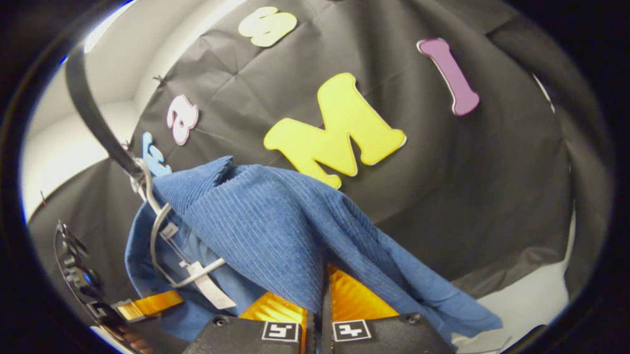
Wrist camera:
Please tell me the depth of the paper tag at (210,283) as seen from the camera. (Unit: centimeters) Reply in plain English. The range from the camera to the paper tag at (210,283) is 17.9 cm.
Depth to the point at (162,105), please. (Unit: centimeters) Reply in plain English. In camera coordinates, the point at (162,105) has a depth of 67.3 cm.
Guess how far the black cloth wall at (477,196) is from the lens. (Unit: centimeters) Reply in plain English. From the viewpoint of this photo, the black cloth wall at (477,196) is 53.5 cm away.
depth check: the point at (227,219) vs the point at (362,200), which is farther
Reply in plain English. From the camera's viewpoint, the farther of the point at (227,219) and the point at (362,200) is the point at (362,200).
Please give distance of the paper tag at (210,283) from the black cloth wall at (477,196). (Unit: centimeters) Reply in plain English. As the crow flies, the paper tag at (210,283) to the black cloth wall at (477,196) is 78.8 cm.
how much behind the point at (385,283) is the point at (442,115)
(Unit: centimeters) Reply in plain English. The extra depth of the point at (442,115) over the point at (385,283) is 36.0 cm.
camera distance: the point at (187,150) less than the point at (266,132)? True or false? false
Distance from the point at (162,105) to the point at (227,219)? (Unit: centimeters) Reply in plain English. The straight-line distance between the point at (227,219) and the point at (162,105) is 95.7 cm.
